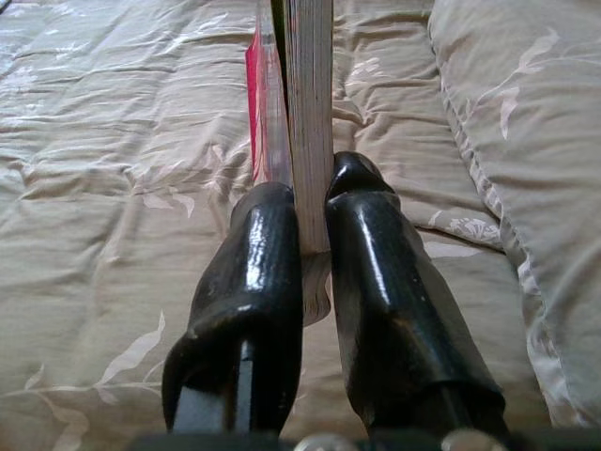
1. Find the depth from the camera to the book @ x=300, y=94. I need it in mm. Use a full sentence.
From where the picture was taken, the book @ x=300, y=94 is about 75 mm away.
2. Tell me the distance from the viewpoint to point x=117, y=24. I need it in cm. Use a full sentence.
Point x=117, y=24 is at a depth of 52.3 cm.
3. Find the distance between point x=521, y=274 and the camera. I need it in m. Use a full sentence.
The distance from the camera to point x=521, y=274 is 0.240 m.
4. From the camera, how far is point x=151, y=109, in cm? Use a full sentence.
The z-distance from the camera to point x=151, y=109 is 40.0 cm.
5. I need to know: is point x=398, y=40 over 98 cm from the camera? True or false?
false
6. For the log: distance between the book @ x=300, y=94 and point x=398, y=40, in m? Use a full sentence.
A straight line from the book @ x=300, y=94 to point x=398, y=40 would be 0.443 m long.
